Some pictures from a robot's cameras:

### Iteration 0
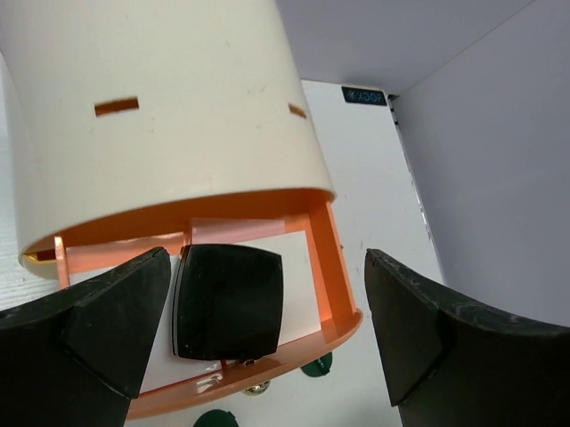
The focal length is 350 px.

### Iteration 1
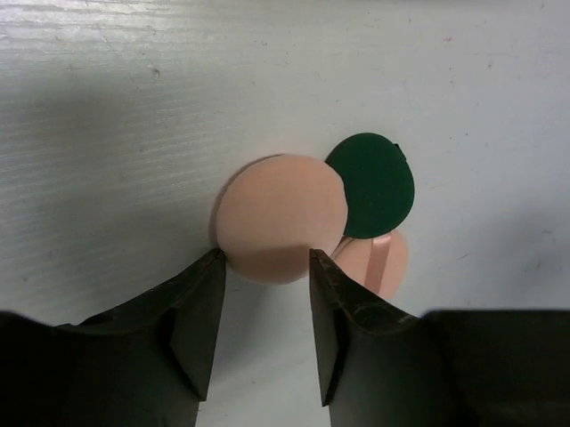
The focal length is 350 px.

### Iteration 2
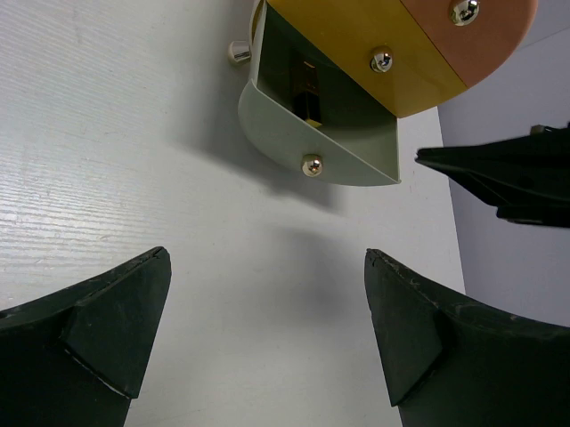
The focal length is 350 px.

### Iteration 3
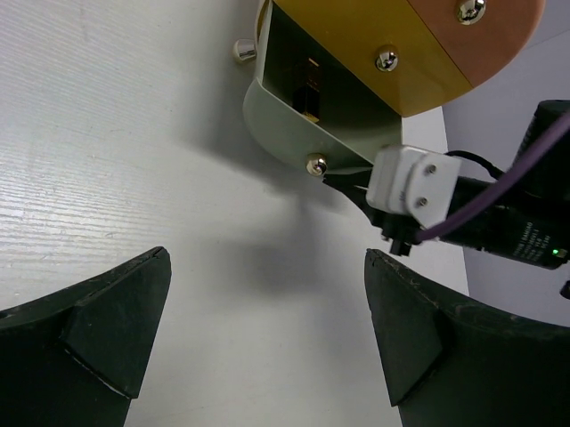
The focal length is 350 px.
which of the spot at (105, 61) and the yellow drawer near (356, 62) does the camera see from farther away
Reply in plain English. The farther one is the yellow drawer near (356, 62).
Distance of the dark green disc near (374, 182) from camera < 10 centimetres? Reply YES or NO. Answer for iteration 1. NO
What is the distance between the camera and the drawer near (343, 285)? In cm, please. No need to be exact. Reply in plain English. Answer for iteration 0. That's 27 centimetres.
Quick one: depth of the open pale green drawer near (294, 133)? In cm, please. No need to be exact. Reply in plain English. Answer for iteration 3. Looks like 31 centimetres.
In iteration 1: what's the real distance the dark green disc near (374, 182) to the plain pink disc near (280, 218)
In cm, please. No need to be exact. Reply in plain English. I get 5 centimetres.
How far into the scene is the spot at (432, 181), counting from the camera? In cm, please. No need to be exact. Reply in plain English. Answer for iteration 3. That's 20 centimetres.
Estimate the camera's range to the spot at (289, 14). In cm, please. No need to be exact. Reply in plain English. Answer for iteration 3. Estimated at 29 centimetres.
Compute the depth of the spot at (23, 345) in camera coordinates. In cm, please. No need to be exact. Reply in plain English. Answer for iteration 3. Roughly 7 centimetres.
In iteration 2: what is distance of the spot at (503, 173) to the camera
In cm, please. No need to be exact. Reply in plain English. 24 centimetres.
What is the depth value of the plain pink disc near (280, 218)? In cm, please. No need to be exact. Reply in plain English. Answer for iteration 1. Looks like 14 centimetres.
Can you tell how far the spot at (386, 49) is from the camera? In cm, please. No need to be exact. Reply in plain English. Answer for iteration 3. Estimated at 31 centimetres.
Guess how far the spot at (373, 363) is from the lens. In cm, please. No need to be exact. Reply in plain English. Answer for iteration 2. Maybe 45 centimetres.
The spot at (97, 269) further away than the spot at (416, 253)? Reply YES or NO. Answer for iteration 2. NO
